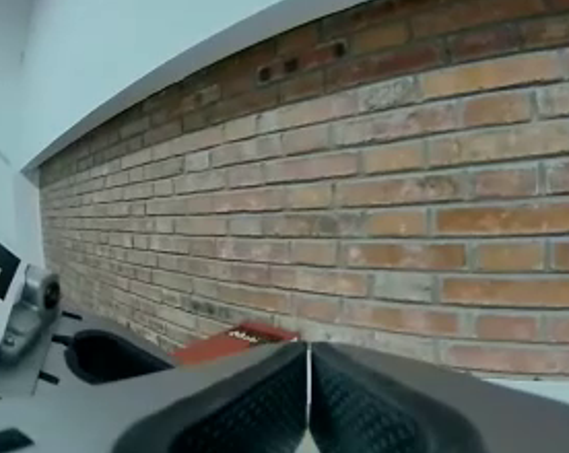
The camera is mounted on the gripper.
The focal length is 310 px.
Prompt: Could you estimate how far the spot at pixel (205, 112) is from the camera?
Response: Approximately 76.5 cm

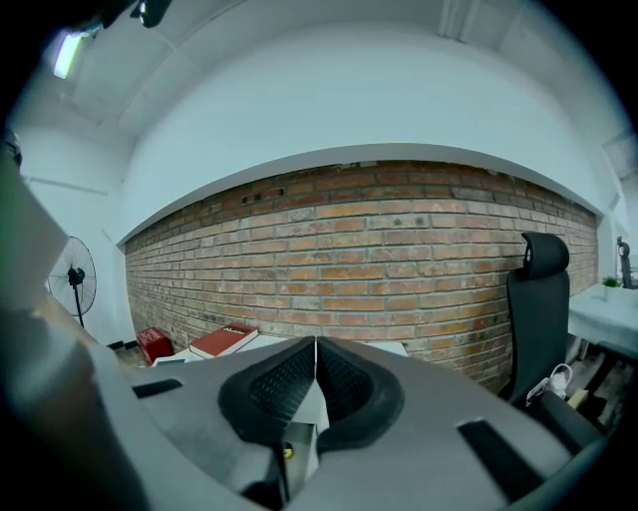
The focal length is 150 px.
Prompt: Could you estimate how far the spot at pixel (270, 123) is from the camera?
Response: Approximately 44.7 cm

